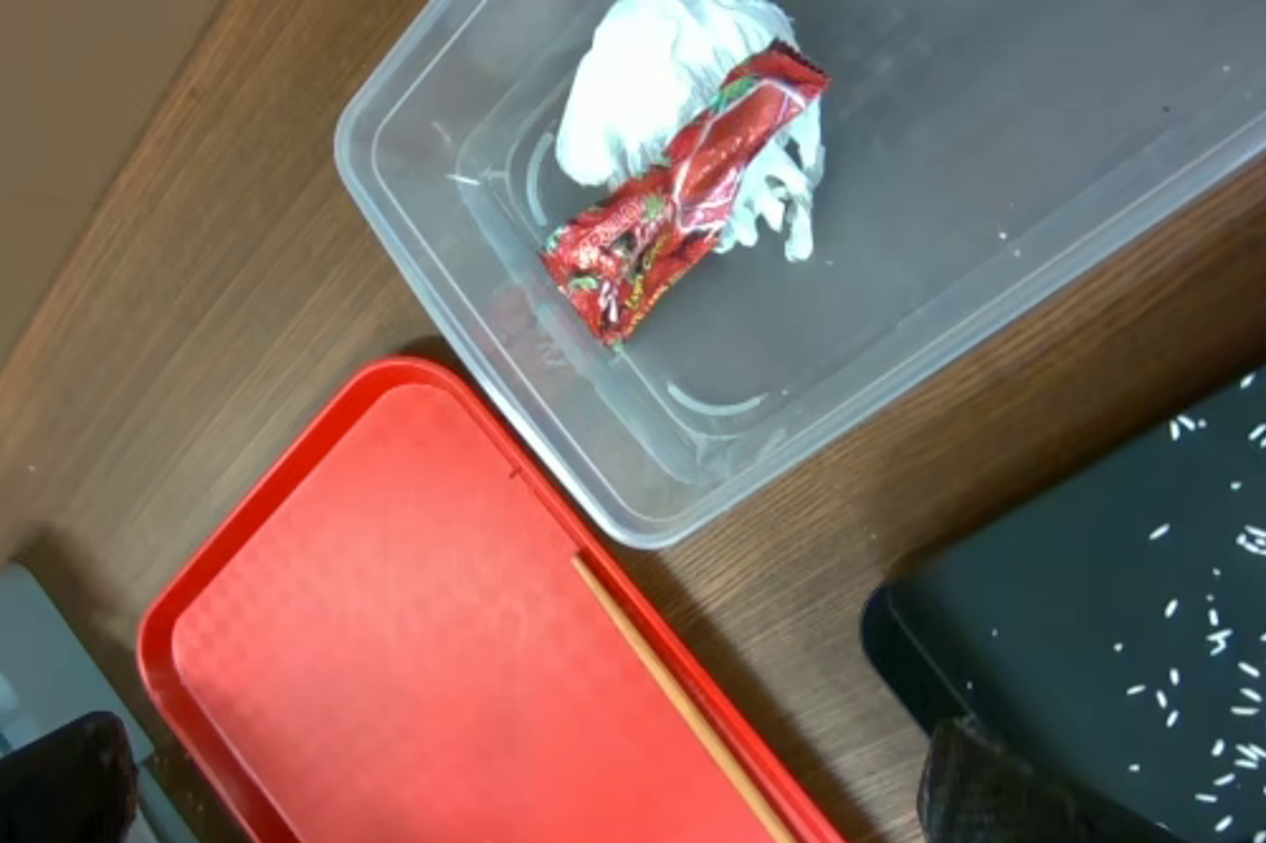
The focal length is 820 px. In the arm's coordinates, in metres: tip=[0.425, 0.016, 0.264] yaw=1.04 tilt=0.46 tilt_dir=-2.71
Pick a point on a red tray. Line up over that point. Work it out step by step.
Red tray: pixel (451, 758)
Spot straight below the gripper: (745, 477)
Error right in the picture ≈ -0.156 m
Error up in the picture ≈ -0.183 m
Picture right, in the arm's axes = (cos(yaw), sin(yaw)) = (cos(1.04), sin(1.04)) = (0.506, 0.862)
Picture up, in the arm's axes = (-sin(yaw), cos(yaw)) = (-0.862, 0.506)
Move = error right * picture right + error up * picture up = -0.156 * (0.506, 0.862) + (-0.183) * (-0.862, 0.506) = (0.079, -0.227) m
Target = tip + move = (0.425, 0.016) + (0.079, -0.227) = (0.504, -0.211) m
Distance to move = sqrt(0.079^2 + (-0.227)^2) = 0.240 m
Lined up to begin with (within 0.02 m)? 0.240 >= 0.02, so no
